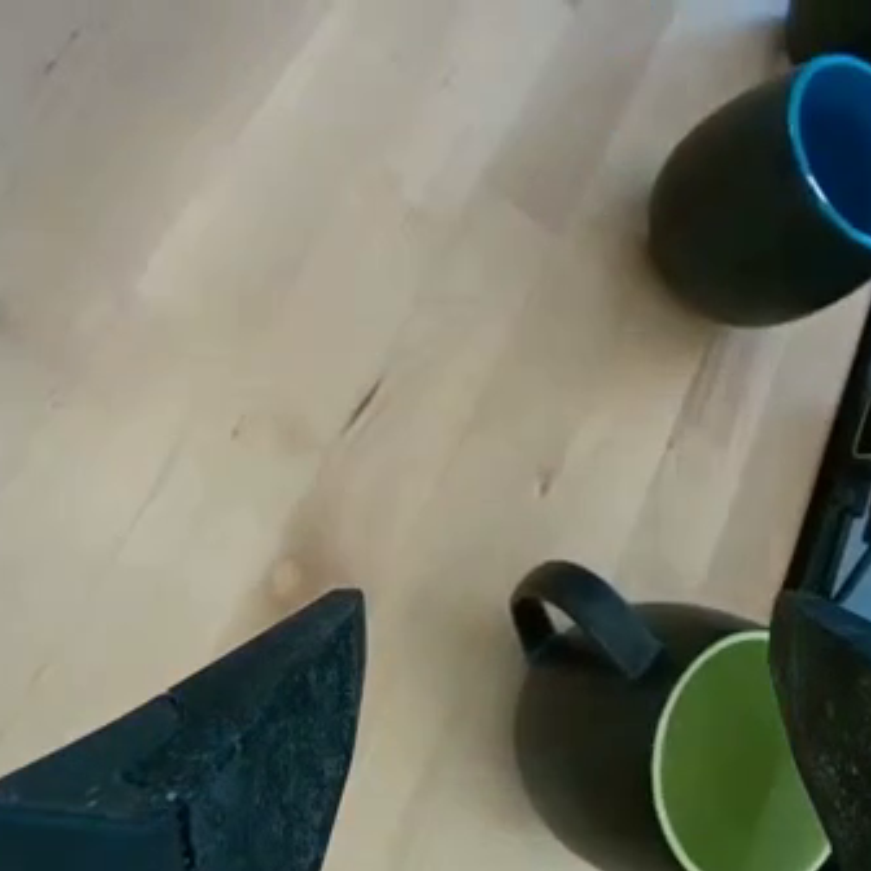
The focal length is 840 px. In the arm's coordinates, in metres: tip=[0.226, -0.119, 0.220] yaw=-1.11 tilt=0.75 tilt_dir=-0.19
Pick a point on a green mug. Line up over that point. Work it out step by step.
Green mug: at (688, 766)
Going straight down, the gripper lands at: (209, 650)
Error right in the picture ~ 0.188 m
Error up in the picture ~ -0.045 m
Picture right, in the arm's axes = (cos(yaw), sin(yaw)) = (cos(-1.11), sin(-1.11)) = (0.445, -0.896)
Picture up, in the arm's axes = (-sin(yaw), cos(yaw)) = (0.896, 0.445)
Move = error right * picture right + error up * picture up = 0.188 * (0.445, -0.896) + (-0.045) * (0.896, 0.445) = (0.043, -0.188) m
New position = tip + move = (0.226, -0.119) + (0.043, -0.188) = (0.269, -0.307) m
Length of the move = sqrt(0.043**2 + (-0.188)**2) = 0.193 m
Already lined up (within 0.02 m)? 0.193 >= 0.02, so no
